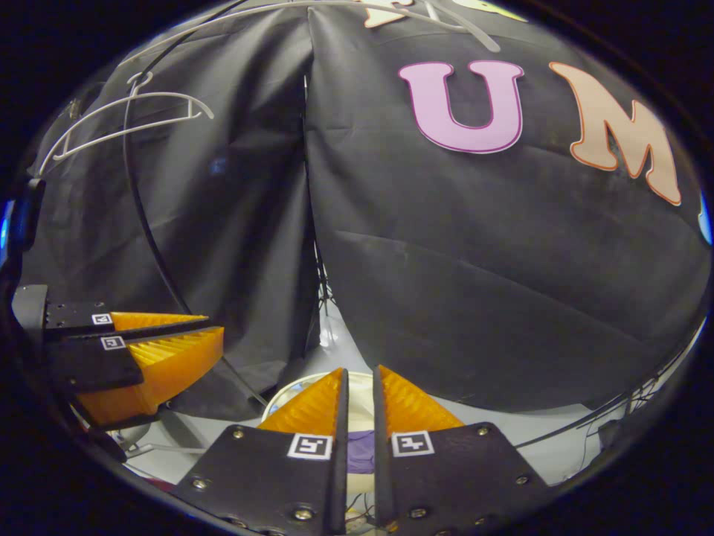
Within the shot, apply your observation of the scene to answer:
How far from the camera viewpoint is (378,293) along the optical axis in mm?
686

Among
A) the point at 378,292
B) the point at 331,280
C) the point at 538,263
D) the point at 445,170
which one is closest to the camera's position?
the point at 538,263

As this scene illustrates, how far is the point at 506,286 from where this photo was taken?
1.464ft

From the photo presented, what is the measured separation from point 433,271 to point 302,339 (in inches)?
24.57

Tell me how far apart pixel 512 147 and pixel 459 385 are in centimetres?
80.9

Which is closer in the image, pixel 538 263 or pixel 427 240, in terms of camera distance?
pixel 538 263

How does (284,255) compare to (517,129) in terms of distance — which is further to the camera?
(284,255)

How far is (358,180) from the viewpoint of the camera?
566 mm

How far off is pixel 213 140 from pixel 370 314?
2.381ft

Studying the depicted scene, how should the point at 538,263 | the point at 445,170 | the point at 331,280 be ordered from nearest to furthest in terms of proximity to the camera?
the point at 538,263, the point at 445,170, the point at 331,280

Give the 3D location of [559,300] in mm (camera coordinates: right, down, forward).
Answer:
(437, 75, 367)

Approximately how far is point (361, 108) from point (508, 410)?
4.028 feet

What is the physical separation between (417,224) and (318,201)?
305 mm

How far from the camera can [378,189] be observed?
54.7 cm

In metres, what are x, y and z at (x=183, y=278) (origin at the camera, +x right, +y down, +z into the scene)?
(-0.467, 0.027, 0.512)

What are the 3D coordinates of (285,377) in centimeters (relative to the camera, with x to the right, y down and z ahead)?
(-32.7, 56.7, 94.3)

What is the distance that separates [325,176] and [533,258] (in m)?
0.570

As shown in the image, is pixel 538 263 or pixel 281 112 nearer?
pixel 538 263

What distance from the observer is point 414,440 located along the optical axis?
0.186ft

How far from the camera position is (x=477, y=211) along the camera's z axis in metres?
0.433

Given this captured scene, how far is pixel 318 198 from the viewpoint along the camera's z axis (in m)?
0.656

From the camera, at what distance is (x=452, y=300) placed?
54.8 centimetres

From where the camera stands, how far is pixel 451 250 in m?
0.503
